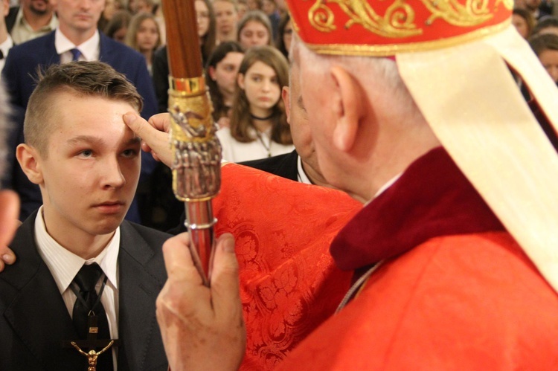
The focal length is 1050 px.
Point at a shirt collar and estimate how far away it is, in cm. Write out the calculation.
Position in the image: (71, 260)
Endpoints: (37, 247), (115, 268)
Apparent span = √((115 - 37)² + (268 - 247)²) = 81 px
Real span ≈ 14.0 cm
Depth = focal length · real span / apparent span = 1050 · 14.0 / 81 = 181.5 cm
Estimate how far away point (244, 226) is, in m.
1.739
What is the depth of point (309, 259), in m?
1.676
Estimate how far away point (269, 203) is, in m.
1.750
